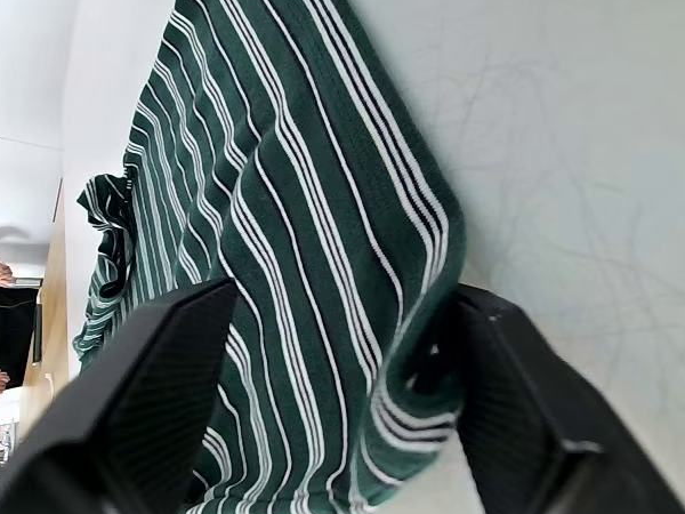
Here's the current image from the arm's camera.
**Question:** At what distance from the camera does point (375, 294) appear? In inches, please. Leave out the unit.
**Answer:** 4.4

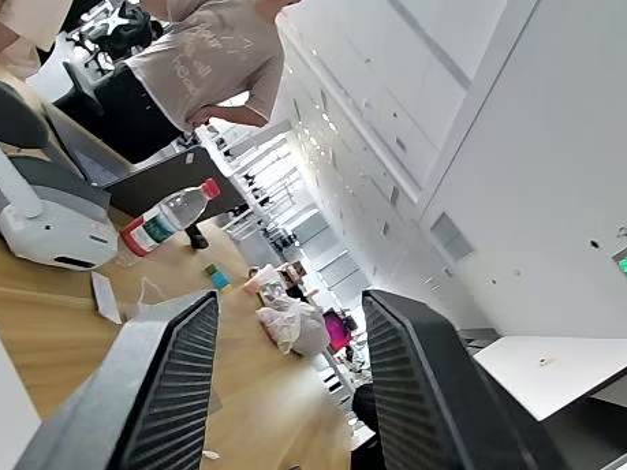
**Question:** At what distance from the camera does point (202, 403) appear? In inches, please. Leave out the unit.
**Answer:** 3.3

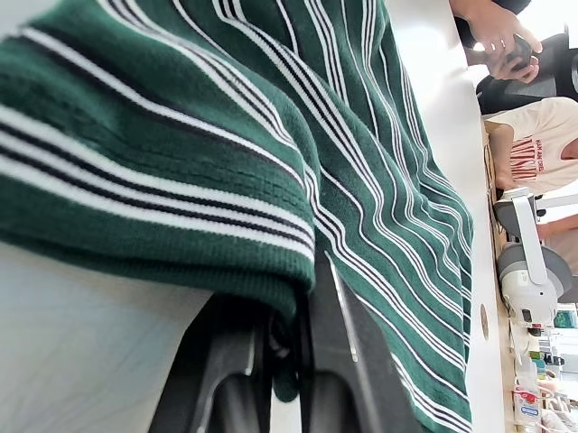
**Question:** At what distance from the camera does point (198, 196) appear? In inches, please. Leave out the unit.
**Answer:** 2.3

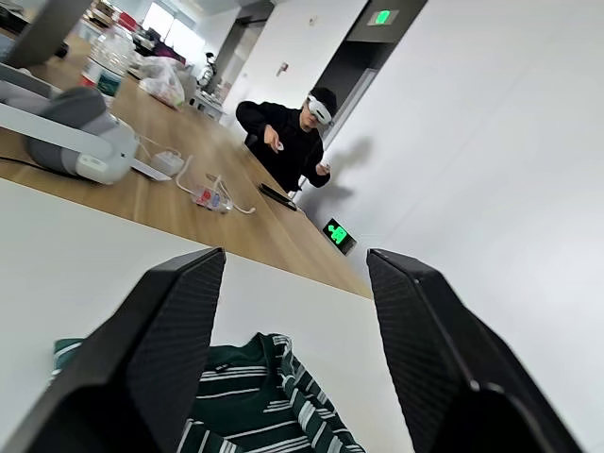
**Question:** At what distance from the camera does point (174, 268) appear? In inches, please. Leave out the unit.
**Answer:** 2.9

